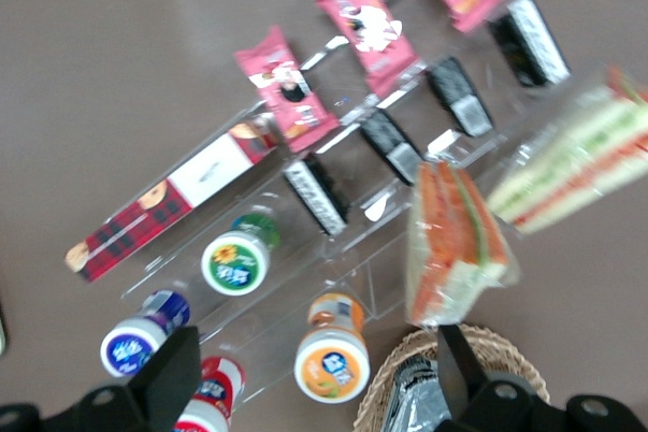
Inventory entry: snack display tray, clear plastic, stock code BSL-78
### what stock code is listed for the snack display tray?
BSL-78

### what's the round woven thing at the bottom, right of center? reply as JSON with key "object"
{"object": "wicker basket"}

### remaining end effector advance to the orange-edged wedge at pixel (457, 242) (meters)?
0.121 m

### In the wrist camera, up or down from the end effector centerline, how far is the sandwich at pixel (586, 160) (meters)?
0.055 m up

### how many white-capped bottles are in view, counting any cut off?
four bottles

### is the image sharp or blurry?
It's blurry overall, with soft edges and unreadable small print.

